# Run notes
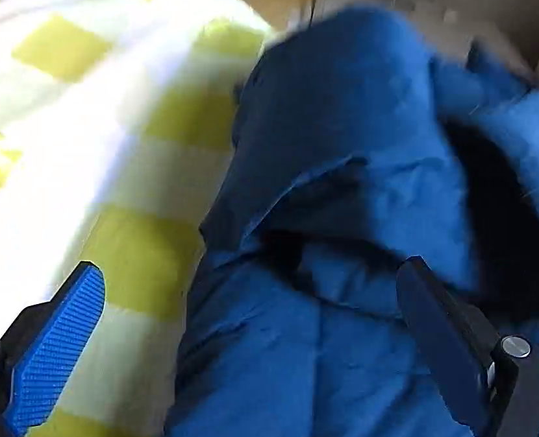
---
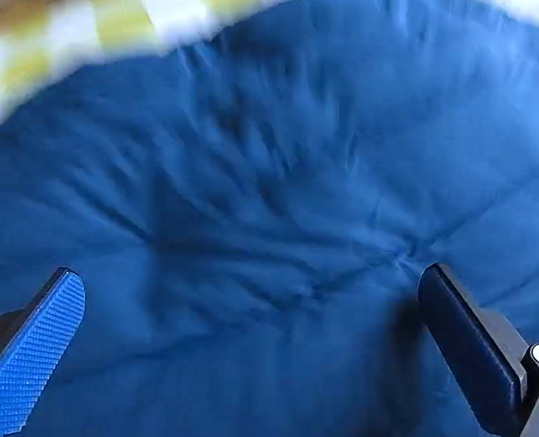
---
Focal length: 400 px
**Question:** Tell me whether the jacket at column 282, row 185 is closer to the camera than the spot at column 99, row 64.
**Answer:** yes

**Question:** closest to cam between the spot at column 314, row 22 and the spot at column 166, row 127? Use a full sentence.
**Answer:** Of the spot at column 314, row 22 and the spot at column 166, row 127, the shallower in depth is the spot at column 166, row 127.

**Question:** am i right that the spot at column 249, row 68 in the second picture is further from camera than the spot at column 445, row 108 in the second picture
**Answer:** yes

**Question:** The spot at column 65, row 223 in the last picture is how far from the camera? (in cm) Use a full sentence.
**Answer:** The distance between the lens and the spot at column 65, row 223 in the last picture is 15.0cm.

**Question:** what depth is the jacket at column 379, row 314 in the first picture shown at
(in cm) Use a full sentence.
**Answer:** The estimated depth of the jacket at column 379, row 314 in the first picture shown from the camera is 16.2cm.

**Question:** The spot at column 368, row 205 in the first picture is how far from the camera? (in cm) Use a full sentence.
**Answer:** From where the picture was taken, the spot at column 368, row 205 in the first picture is about 15.3cm away.

